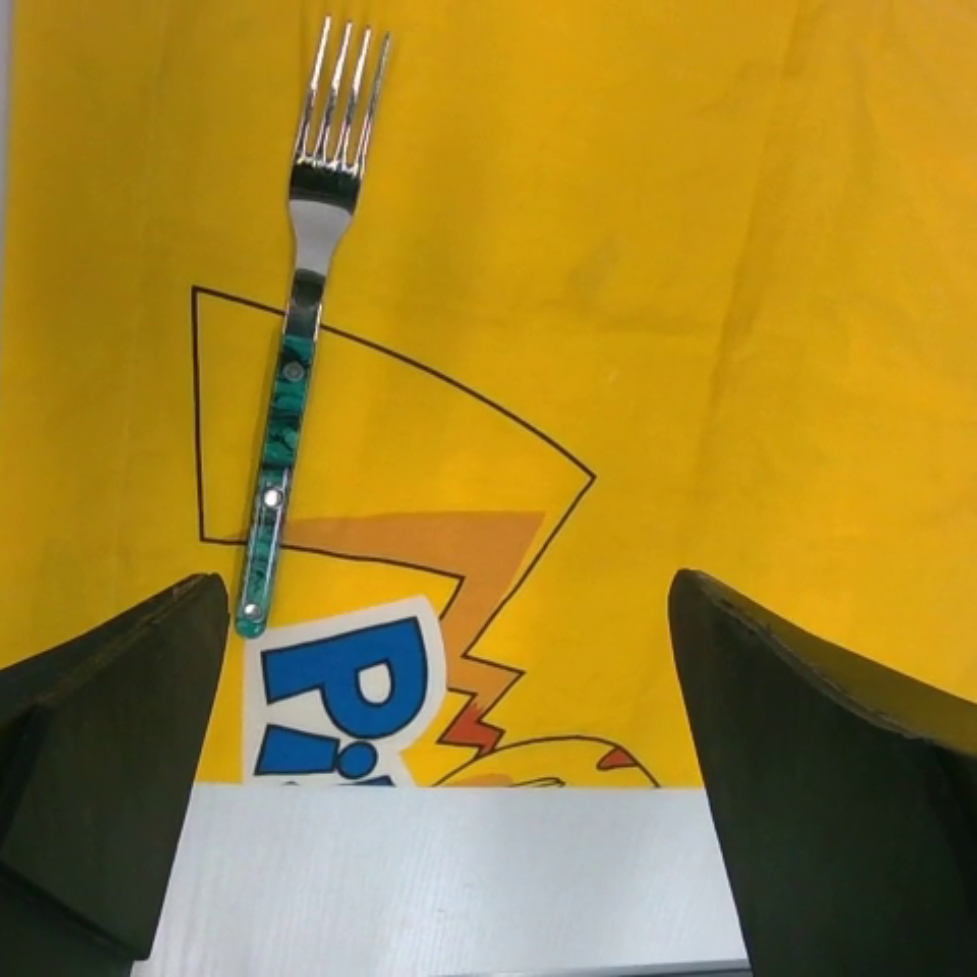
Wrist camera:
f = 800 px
lateral move to align with the yellow cloth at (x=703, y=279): 4 in to the right
fingertip approach distance the fork handle: 4 in
tool tip to the yellow cloth along axis: 7 in
the fork handle lateral side relative to the gripper: left
